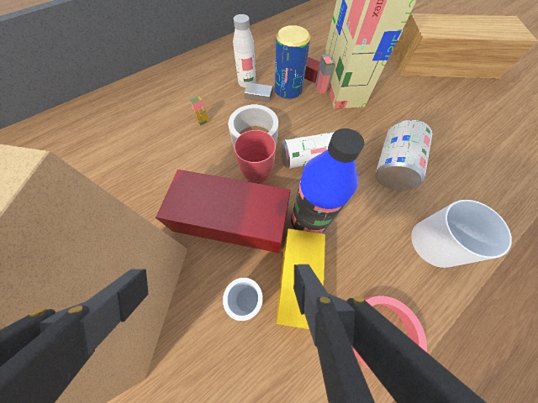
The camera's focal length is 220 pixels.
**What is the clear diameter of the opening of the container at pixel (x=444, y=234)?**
78 mm.

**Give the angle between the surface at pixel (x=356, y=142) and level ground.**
0°.

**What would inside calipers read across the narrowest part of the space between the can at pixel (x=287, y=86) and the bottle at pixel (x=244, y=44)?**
50 mm.

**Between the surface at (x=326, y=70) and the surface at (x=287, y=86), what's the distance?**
90 mm.

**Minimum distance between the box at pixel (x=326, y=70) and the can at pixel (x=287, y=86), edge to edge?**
36 mm.

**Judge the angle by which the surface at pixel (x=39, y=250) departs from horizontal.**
90°.

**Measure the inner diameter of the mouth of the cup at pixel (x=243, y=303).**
37 mm.

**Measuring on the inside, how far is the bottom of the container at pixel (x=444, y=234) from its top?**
74 mm.

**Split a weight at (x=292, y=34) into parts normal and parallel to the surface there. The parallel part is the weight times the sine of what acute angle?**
0°.

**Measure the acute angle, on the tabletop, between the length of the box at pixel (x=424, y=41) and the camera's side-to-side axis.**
2°.

